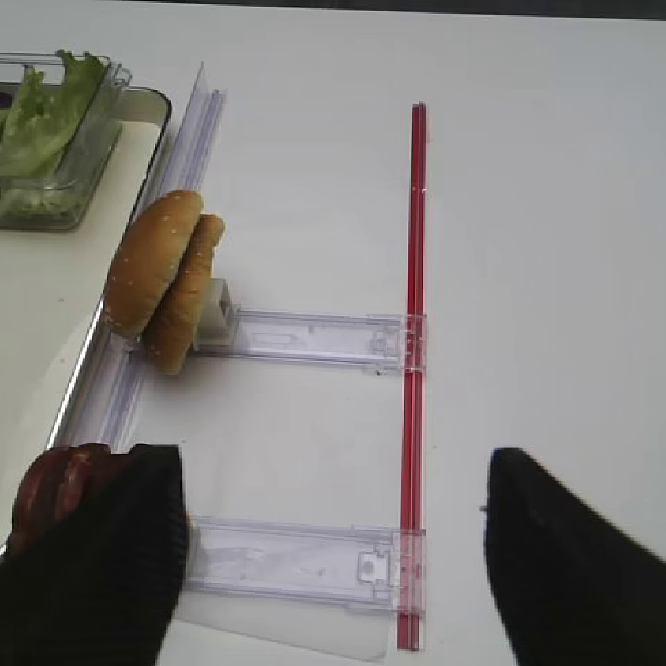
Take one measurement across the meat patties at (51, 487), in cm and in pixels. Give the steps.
Physical size ≈ 4.9 cm
Opposite edges: (12, 522), (100, 444)
Apparent size = √((100 − 12)² + (522 − 444)²) = 118 px
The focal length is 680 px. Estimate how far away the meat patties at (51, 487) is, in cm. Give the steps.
Depth = focal length × physical size / apparent size = 680 × 4.9 / 118 = 28.2 cm
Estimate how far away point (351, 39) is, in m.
0.595
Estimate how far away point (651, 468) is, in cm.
35.7
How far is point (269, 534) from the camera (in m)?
0.337
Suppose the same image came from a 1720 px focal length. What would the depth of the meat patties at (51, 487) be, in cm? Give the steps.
Depth = focal length × physical size / apparent size = 1720 × 4.9 / 118 = 71.4 cm
